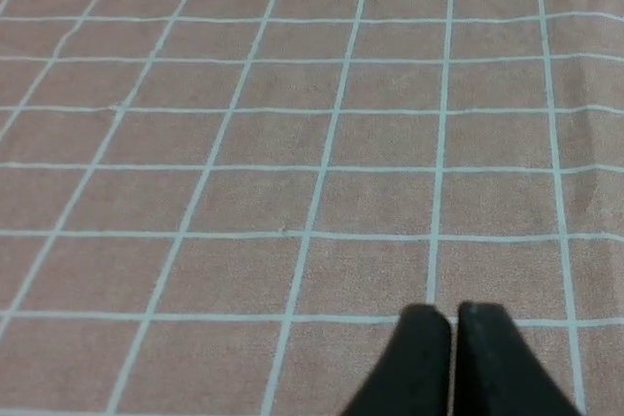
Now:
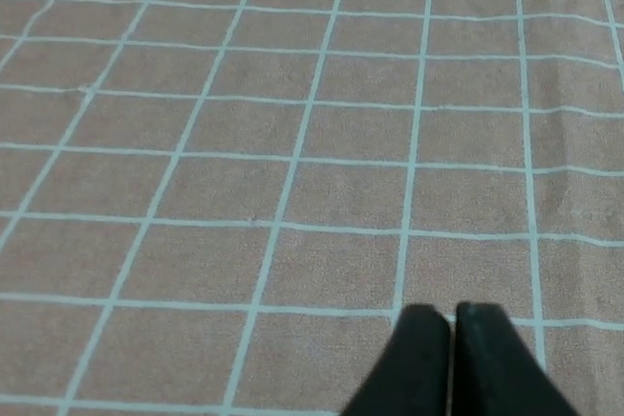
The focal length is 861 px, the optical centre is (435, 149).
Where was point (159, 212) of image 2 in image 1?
[191, 226]
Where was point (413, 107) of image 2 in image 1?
[438, 112]
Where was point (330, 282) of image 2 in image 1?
[362, 290]
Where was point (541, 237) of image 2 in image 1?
[571, 237]
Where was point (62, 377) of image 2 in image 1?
[103, 392]
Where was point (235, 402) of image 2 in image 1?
[273, 411]
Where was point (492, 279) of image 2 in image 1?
[523, 281]
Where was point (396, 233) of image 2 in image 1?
[425, 239]
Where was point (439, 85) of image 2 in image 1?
[463, 89]
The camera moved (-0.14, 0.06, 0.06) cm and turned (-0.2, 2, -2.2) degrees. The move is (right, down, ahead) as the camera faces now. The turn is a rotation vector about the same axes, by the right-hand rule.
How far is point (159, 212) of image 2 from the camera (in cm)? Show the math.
Same point in image 1: (191, 226)
Lens distortion: small
Corrected for the turn = (191, 226) rotated by (0.2, -2, 2.2) degrees = (156, 214)
Shift in x = 156 - 159 = -3 px, too small to triangulate
Depth ≈ 33.2 cm
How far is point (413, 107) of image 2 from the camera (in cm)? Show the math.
Same point in image 1: (438, 112)
Lens distortion: small
Corrected for the turn = (438, 112) rotated by (0.2, -2, 2.2) degrees = (409, 109)
Shift in x = 409 - 413 = -4 px, too small to triangulate
Depth ≈ 38.8 cm
